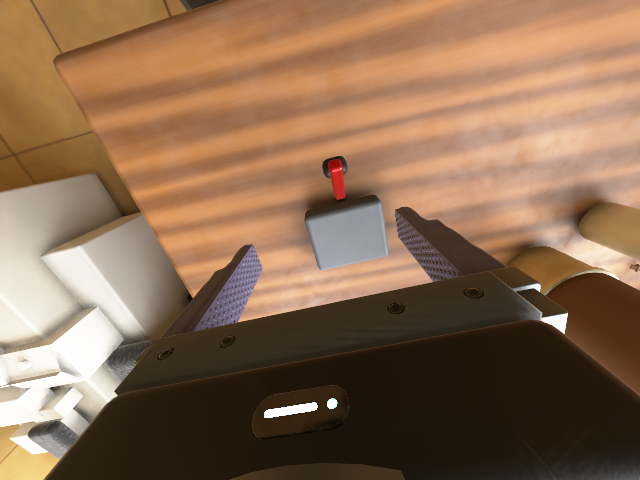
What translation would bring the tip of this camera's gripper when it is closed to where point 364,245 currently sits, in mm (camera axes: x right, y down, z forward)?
(66, 8, 190)

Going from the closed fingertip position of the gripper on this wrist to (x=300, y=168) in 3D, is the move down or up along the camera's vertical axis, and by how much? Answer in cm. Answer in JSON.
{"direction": "up", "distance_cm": 11.1}

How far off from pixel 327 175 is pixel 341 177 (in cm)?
1.7

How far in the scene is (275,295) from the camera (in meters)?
0.469

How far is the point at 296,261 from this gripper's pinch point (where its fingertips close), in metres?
0.259

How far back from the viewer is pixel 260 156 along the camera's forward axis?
358 mm

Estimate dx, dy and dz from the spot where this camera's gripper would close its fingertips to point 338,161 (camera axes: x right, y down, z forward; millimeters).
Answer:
(15, -81, 57)

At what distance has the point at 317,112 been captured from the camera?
0.334 m

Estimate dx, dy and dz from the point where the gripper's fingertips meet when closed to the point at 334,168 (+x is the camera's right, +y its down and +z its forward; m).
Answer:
(0.011, -0.073, 0.056)

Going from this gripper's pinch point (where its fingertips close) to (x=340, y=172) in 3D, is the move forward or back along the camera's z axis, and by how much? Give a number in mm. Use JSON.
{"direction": "forward", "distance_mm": 61}

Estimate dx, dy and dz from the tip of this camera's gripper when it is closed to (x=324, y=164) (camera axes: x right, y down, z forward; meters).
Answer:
(0.001, -0.084, 0.077)

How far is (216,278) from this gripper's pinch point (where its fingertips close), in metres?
0.082

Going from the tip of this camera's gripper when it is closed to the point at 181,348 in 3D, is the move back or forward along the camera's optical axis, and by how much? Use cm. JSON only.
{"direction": "back", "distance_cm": 11.2}

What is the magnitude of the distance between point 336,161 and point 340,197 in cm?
6.8

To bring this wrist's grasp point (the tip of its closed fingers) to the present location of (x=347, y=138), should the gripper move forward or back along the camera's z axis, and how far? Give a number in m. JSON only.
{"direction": "forward", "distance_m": 0.164}

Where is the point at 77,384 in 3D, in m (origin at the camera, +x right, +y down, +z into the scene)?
(-0.894, 0.533, 0.876)

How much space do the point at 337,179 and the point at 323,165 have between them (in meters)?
0.023

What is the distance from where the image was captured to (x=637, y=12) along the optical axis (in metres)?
0.293

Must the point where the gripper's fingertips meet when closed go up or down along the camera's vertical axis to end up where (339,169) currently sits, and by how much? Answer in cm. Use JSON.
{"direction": "up", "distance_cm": 7.3}

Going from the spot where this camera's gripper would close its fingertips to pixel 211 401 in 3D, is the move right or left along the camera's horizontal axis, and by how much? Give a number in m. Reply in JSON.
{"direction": "left", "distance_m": 0.028}
